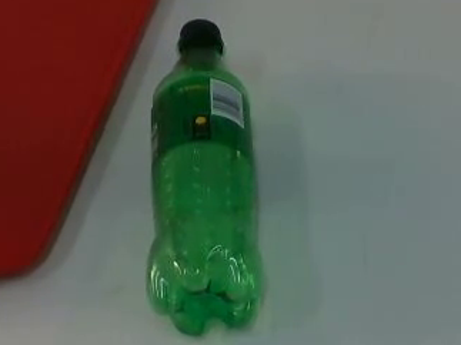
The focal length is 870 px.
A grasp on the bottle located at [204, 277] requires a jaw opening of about 5.8 cm.
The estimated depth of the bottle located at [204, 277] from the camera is 46.4 cm.
